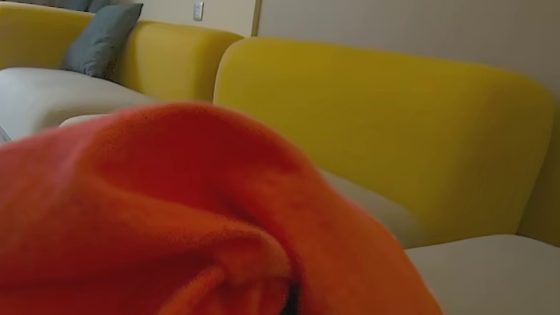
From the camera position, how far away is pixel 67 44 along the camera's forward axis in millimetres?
2610

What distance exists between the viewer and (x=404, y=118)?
1.166 metres

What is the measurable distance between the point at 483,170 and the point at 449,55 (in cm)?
46.8

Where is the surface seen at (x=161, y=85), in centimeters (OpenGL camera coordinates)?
(-51.0, 30.3, -206.5)

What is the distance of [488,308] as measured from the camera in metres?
0.664

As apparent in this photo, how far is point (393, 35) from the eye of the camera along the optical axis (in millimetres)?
1565

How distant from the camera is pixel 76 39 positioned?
2.594m

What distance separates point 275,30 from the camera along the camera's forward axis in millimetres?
2014

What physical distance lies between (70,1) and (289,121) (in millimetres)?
2428

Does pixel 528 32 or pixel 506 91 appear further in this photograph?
pixel 528 32

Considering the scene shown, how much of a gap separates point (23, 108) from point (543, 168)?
1767 millimetres

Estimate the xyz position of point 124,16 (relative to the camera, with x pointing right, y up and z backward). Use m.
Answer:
(-0.777, 0.699, -2.402)

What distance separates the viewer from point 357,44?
1681 mm

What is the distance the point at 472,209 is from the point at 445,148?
0.146 meters

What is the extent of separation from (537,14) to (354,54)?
1.454ft

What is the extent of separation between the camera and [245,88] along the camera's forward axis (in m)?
1.657

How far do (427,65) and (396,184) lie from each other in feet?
0.951

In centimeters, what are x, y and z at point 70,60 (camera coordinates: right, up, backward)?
(-111.4, 51.3, -252.6)

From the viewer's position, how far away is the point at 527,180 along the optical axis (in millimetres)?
1136
